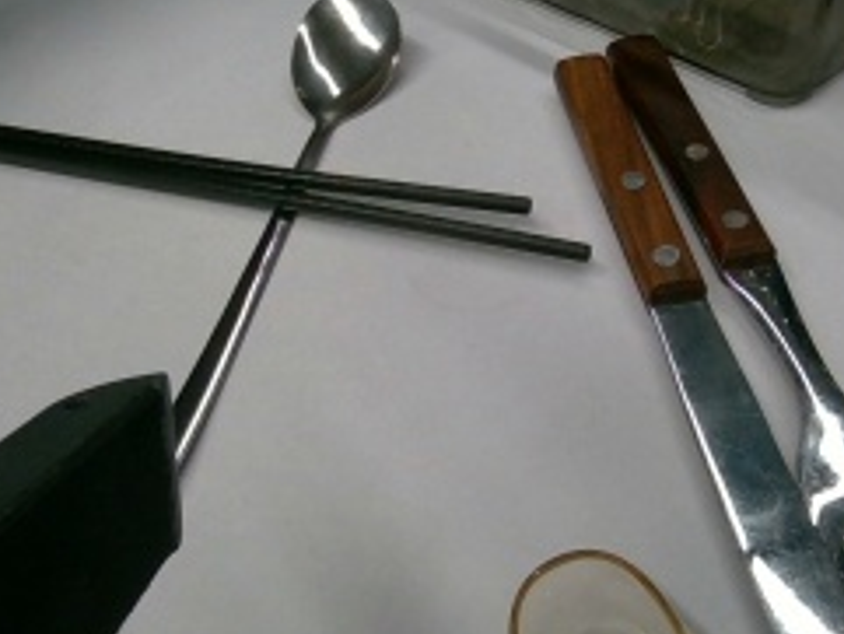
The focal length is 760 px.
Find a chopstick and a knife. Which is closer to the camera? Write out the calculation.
Chopstick: at (71, 155), depth ~ 23.7 cm
Knife: at (789, 558), depth ~ 12.9 cm
Depths: 12.9 < 23.7
Closer to the camera: knife
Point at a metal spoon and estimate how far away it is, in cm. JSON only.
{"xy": [344, 50], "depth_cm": 24.1}
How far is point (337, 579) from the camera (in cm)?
14.0
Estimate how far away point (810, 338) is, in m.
0.158
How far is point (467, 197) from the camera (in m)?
0.199
